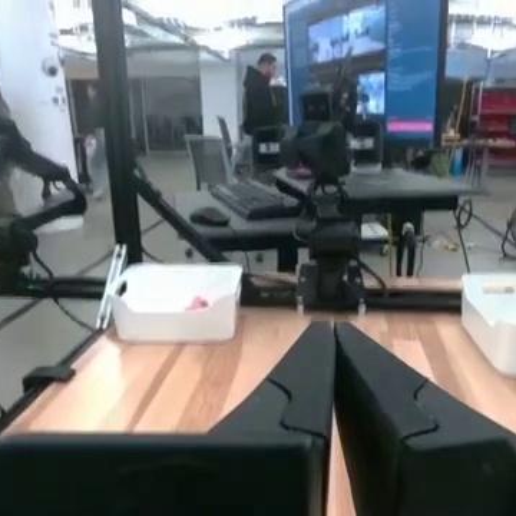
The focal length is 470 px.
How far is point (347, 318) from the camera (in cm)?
79.1
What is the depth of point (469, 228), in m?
4.40
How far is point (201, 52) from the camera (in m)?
4.44
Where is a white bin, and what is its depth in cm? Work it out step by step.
Position in the image: (152, 317)
Edge pixels: (111, 303), (238, 303)
Apparent size = 238 - 111 = 127 px
True size ~ 18.7 cm
Distance from the camera = focal length * true size / apparent size = 470 * 18.7 / 127 = 69.2 cm
